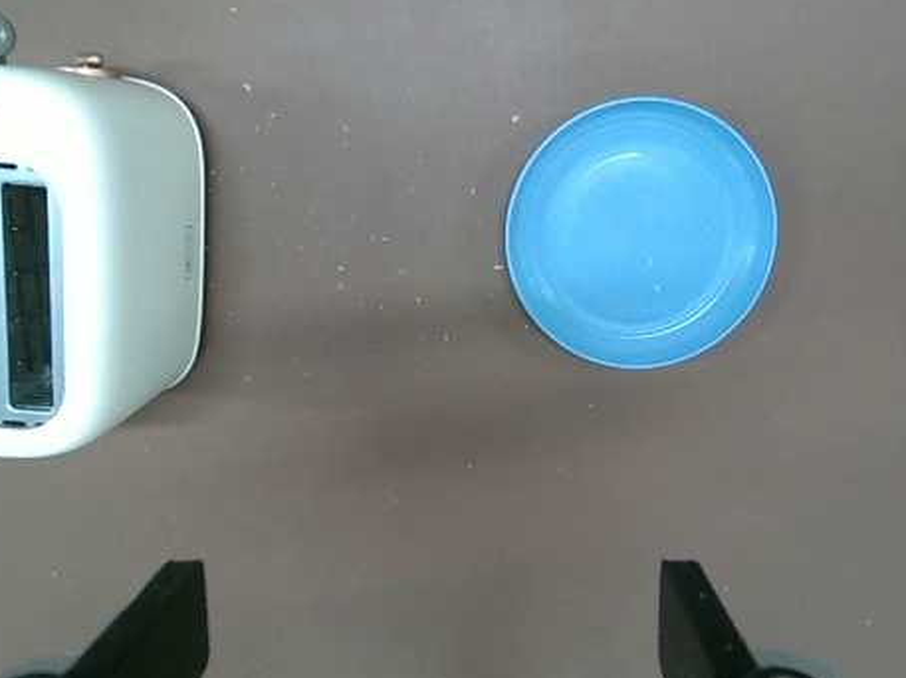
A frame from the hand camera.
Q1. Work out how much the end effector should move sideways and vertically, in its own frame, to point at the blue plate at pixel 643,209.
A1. right 12.8 cm; up 8.3 cm

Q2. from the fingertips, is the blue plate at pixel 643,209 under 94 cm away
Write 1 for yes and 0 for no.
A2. 1

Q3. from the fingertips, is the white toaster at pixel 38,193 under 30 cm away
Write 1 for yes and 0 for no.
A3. 0

